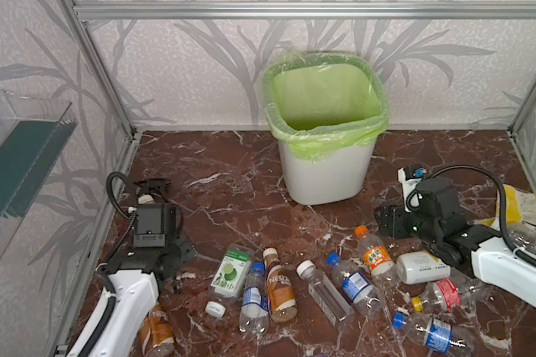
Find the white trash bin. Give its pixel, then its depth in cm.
(330, 179), 103.5 cm
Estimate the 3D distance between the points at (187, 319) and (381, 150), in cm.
69.1
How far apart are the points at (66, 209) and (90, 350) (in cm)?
62.2
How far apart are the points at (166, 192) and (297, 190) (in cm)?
35.6
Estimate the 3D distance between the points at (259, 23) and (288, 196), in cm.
44.5
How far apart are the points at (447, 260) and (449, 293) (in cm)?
24.2
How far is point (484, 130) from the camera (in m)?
1.25
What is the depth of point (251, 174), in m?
1.14
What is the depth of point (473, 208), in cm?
106.1
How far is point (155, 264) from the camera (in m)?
0.59
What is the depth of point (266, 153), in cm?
118.3
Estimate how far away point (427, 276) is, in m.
0.89
